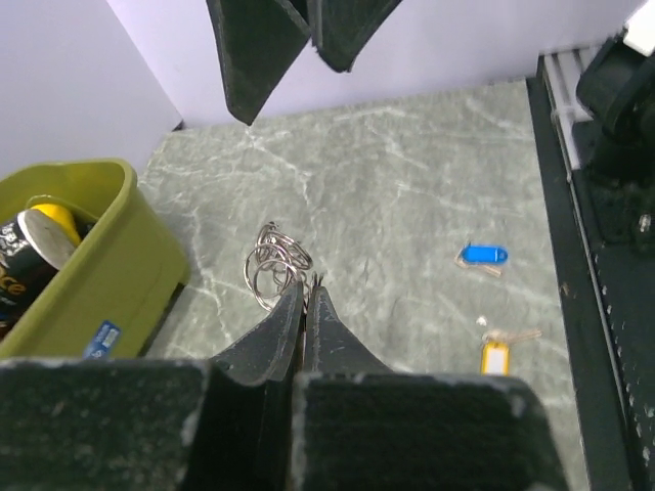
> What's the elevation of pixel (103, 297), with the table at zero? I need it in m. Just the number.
0.111
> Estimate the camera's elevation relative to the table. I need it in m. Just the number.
0.381
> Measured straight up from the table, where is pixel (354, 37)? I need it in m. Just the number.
0.319
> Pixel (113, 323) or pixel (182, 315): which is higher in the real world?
pixel (113, 323)
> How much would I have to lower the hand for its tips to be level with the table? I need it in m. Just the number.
0.262
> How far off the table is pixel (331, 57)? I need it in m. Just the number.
0.319
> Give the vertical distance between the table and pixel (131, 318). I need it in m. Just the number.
0.060
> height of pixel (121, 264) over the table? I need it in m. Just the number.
0.116
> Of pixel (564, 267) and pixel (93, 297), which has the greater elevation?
pixel (93, 297)
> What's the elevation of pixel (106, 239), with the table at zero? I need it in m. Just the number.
0.152
